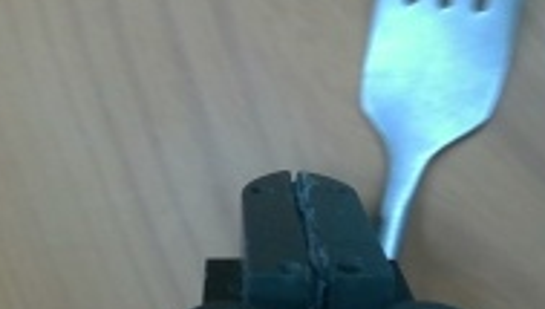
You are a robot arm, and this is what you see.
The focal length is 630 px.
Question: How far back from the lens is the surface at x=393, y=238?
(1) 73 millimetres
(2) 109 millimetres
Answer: 2

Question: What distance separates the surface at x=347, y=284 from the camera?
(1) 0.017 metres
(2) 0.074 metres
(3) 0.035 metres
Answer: 2

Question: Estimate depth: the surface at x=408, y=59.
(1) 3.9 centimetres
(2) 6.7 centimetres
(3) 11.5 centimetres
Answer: 3

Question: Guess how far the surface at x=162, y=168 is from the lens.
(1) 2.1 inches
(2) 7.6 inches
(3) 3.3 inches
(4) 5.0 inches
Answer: 4

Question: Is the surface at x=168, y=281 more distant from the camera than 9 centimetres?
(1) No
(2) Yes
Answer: 2

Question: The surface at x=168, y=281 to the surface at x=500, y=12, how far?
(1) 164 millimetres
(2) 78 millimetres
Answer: 2

